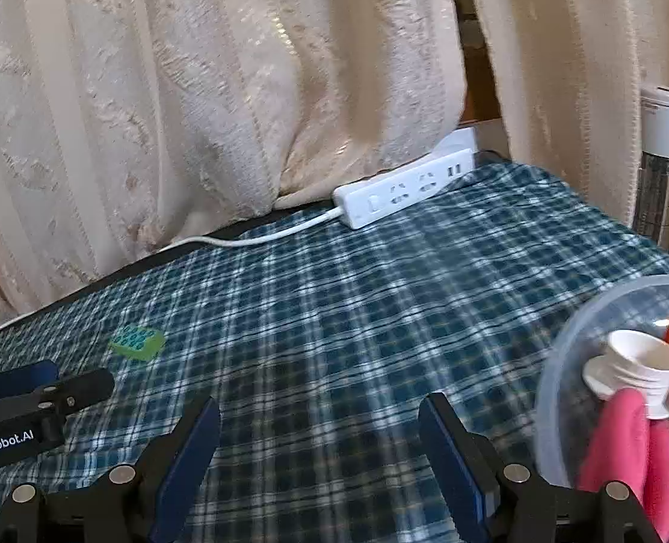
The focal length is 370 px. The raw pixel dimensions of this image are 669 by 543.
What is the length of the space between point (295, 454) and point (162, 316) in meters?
0.247

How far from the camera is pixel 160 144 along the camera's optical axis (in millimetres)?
416

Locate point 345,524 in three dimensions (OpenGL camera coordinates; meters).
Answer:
(0.006, -0.125, -0.154)

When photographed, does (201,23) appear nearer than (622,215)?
Yes

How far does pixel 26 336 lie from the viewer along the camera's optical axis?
1.489 ft

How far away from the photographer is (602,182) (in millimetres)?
419

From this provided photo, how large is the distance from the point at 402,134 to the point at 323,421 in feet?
0.946

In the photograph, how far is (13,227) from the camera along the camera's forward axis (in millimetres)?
427

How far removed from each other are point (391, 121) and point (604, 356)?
29.0 cm

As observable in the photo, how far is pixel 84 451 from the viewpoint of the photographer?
229 mm

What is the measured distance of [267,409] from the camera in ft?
0.759

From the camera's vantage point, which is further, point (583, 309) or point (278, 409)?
point (278, 409)

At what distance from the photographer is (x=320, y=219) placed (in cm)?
40.9

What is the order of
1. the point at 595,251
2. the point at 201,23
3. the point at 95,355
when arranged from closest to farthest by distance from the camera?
the point at 595,251 < the point at 201,23 < the point at 95,355

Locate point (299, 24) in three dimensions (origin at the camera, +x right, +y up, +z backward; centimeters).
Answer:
(-3.9, 30.8, -38.7)

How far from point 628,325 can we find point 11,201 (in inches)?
28.86

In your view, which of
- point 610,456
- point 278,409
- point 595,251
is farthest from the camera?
point 595,251

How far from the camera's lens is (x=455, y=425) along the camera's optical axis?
3.61 inches

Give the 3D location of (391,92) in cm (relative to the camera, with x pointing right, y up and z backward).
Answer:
(5.8, 18.0, -34.0)

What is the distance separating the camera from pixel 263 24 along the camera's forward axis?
358 millimetres

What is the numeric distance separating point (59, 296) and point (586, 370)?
2.380ft

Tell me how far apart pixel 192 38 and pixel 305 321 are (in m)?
0.311

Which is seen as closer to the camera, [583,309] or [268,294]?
[583,309]
